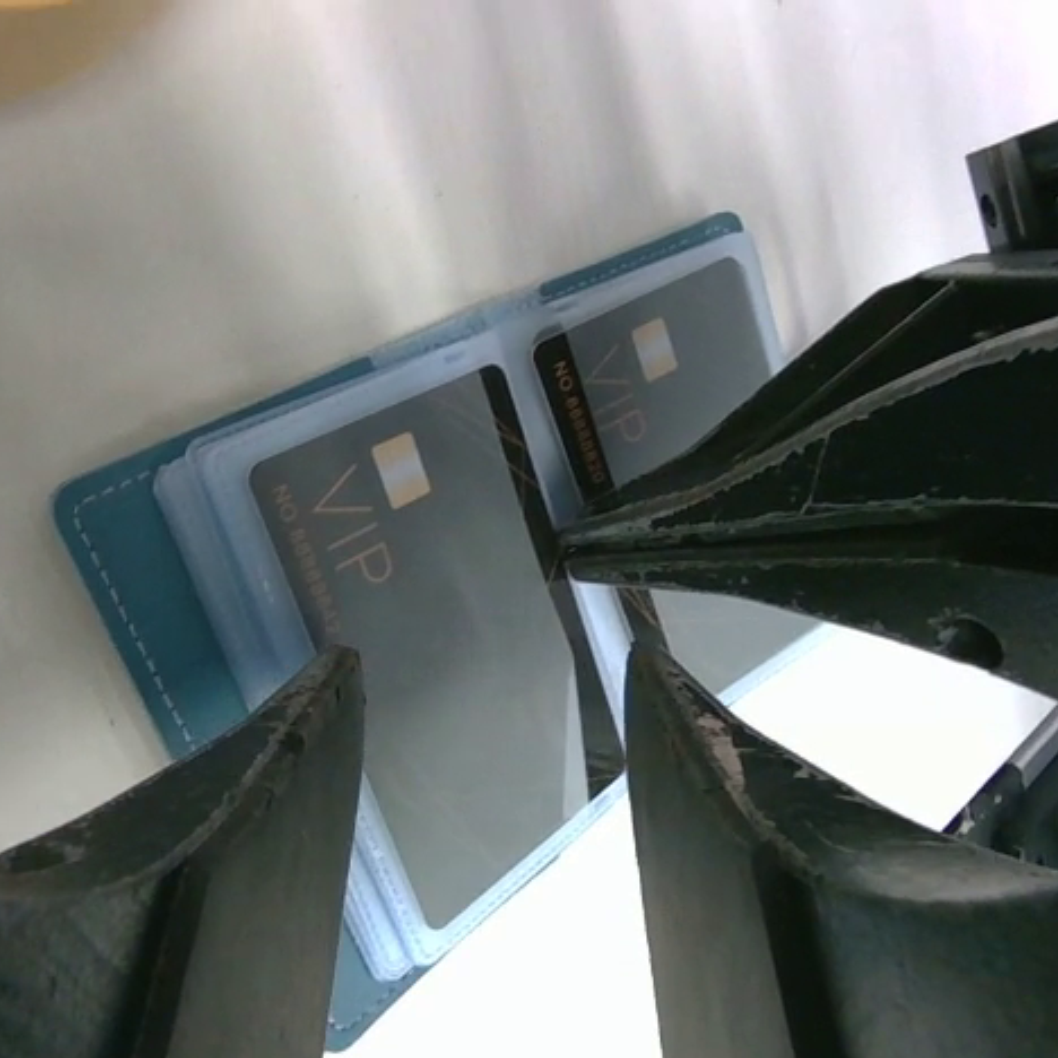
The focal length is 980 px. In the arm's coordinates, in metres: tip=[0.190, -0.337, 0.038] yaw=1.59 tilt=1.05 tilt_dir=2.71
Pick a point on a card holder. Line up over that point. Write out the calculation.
Card holder: pixel (123, 593)
Where the gripper would land: (413, 656)
Error right in the image ≈ -0.047 m
Error up in the image ≈ 0.012 m
Image right, in the arm's axes = (cos(yaw), sin(yaw)) = (cos(1.59), sin(1.59)) = (-0.019, 1.000)
Image up, in the arm's axes = (-sin(yaw), cos(yaw)) = (-1.000, -0.019)
Move = error right × image right + error up × image up = -0.047 × (-0.019, 1.000) + 0.012 × (-1.000, -0.019) = (-0.011, -0.047) m
Target = tip + move = (0.190, -0.337) + (-0.011, -0.047) = (0.179, -0.384) m
Length of the move = √((-0.011)² + (-0.047)²) = 0.048 m
Lined up already (within 0.02 m)? 0.048 ≥ 0.02, so no
